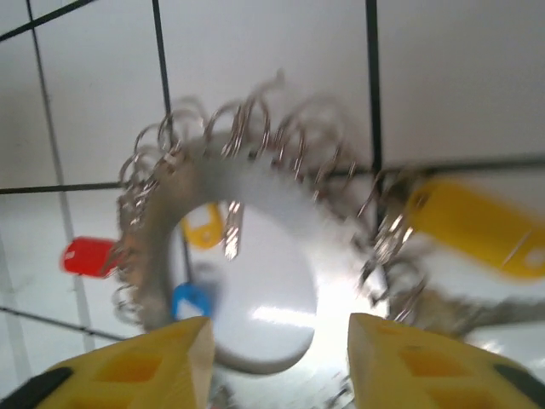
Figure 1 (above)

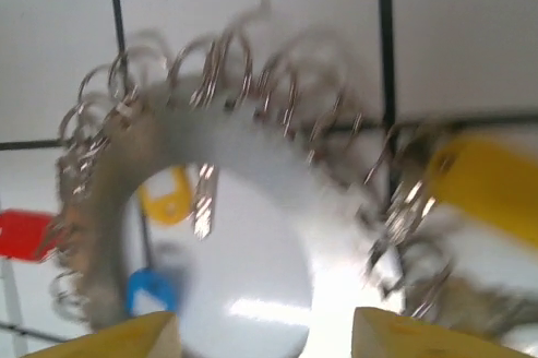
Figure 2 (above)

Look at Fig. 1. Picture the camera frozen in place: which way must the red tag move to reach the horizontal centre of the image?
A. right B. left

A

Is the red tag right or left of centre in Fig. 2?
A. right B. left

B

